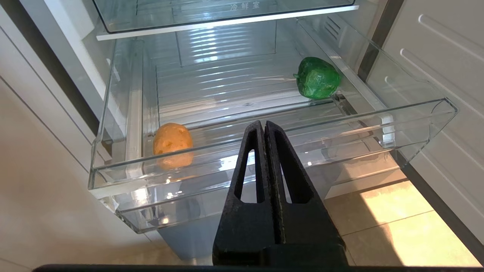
<question>Compute the position of the rounded tan potato relative to the camera in centimeters. Axis convention: x right, y down, z forward.</question>
<answer>(-10.7, 0.5, 36.2)</answer>
<question>Roughly where is the pepper relative to the camera, in centimeters? Use x right, y down, z forward for the axes and give x, y, z.</question>
<answer>(13.9, -11.3, 46.1)</answer>
